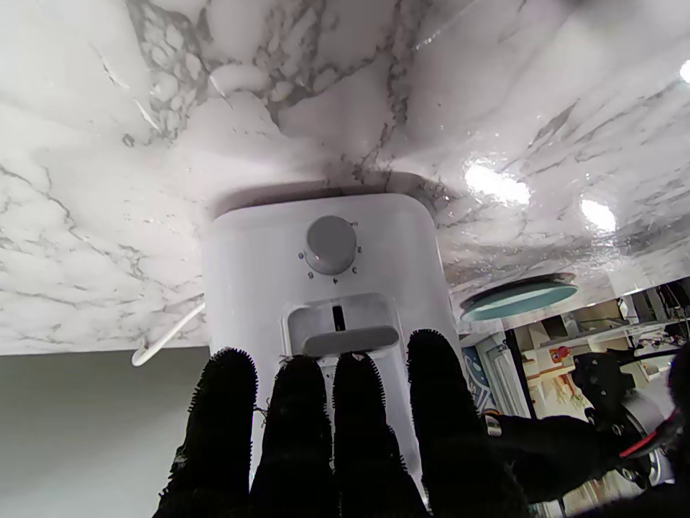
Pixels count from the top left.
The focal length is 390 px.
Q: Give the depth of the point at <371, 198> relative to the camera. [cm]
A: 22.0
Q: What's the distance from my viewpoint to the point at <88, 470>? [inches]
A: 22.7
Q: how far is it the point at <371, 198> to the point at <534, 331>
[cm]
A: 293.4
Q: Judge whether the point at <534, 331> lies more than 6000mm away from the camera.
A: nope
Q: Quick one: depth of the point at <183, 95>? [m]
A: 0.156
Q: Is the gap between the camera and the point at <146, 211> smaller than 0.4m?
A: yep
